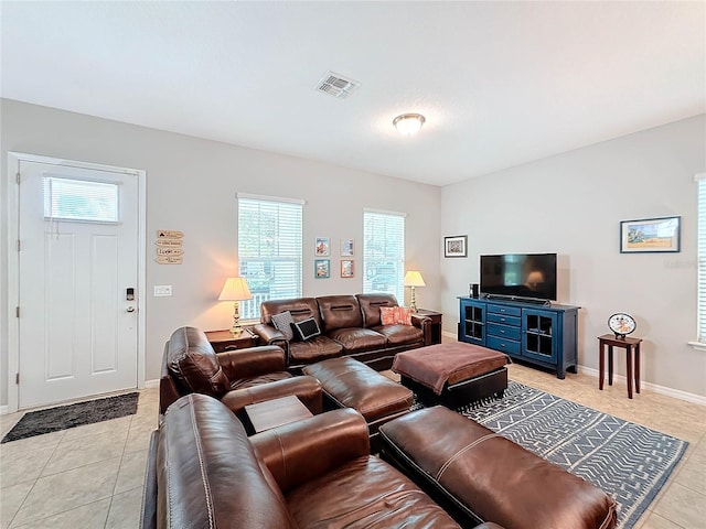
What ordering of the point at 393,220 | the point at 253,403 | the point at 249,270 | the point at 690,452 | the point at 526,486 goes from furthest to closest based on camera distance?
the point at 393,220, the point at 249,270, the point at 690,452, the point at 253,403, the point at 526,486

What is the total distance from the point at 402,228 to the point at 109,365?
452 centimetres

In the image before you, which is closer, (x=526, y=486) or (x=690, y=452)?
(x=526, y=486)

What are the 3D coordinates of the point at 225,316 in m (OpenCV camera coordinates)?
(-1.64, 0.67, 3.99)

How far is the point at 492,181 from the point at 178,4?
471cm

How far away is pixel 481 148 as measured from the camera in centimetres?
407

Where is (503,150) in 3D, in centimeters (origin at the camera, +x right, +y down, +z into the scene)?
(201, -153, 414)

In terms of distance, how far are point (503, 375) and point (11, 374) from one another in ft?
15.7

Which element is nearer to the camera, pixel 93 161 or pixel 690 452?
pixel 690 452

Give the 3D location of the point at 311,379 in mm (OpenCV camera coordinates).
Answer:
(-304, 847, 2275)

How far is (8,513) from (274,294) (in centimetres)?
292

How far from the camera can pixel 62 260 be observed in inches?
122

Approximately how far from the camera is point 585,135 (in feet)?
11.9

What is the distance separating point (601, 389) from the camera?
3473 millimetres

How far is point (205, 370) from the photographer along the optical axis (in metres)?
1.92

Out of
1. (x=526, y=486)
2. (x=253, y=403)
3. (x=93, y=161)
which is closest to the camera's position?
(x=526, y=486)

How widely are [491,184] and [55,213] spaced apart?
571cm

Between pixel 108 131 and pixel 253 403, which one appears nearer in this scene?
pixel 253 403

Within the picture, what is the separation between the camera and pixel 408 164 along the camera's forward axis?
4766mm

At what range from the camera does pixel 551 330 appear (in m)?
3.88

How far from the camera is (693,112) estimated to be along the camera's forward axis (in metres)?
3.10

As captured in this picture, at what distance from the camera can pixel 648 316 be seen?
11.4 feet

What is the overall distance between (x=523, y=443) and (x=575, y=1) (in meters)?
3.00
